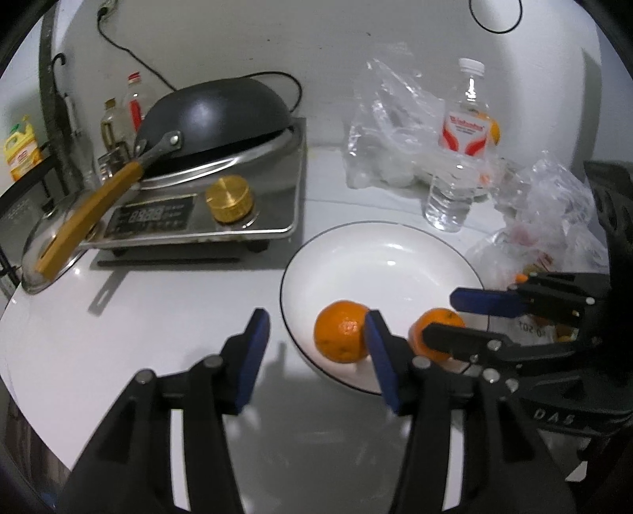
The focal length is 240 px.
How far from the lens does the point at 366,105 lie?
0.31 meters

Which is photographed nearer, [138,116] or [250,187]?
[250,187]

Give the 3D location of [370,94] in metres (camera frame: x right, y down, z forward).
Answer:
(0.085, -0.244, 0.301)

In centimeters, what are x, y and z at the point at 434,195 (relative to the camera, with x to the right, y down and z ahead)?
(15.4, -7.7, 27.9)

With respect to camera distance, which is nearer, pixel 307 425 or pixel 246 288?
pixel 307 425

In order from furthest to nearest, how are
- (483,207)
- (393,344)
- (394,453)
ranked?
(483,207) > (394,453) > (393,344)

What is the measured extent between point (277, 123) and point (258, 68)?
0.845 ft

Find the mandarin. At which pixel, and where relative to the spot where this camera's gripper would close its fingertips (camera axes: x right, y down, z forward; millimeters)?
(342, 336), offset (17, 15, 12)

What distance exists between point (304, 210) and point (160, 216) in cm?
19.2

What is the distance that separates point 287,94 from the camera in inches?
18.92

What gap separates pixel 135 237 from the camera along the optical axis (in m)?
0.20

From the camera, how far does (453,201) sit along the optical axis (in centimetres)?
26.4

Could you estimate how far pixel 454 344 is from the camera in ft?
0.37

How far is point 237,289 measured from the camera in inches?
9.14

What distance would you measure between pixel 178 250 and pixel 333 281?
18.6cm

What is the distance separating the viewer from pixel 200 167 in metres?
0.24

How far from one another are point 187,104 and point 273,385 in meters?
0.36

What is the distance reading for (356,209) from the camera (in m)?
0.34
